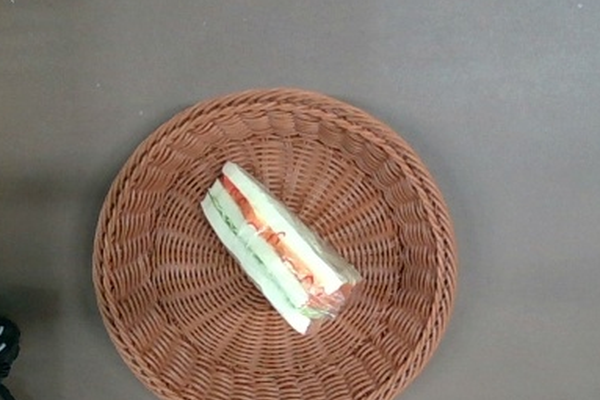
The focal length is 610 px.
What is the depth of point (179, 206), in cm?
52.1
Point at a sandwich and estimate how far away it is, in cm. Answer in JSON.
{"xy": [276, 245], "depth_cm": 43.8}
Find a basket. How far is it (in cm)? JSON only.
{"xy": [154, 342], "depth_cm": 52.8}
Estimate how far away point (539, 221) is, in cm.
53.3
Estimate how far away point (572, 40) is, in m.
0.497
